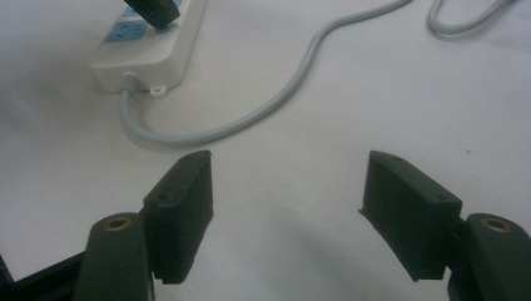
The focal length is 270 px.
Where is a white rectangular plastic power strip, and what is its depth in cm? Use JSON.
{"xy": [143, 50], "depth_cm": 21.6}
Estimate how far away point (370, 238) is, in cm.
14.1
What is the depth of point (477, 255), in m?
0.057
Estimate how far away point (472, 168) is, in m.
0.158
